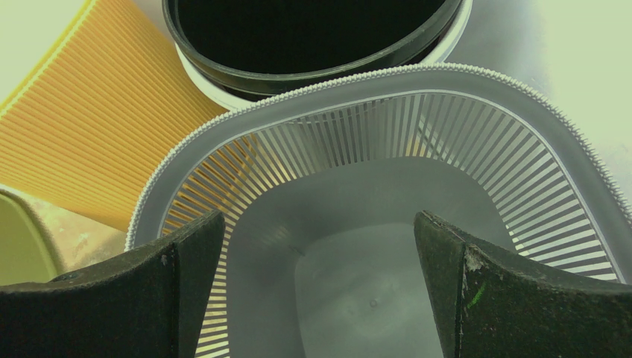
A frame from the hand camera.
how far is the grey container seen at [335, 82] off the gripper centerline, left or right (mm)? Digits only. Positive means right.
+10

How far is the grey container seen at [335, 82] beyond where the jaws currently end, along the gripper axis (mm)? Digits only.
84

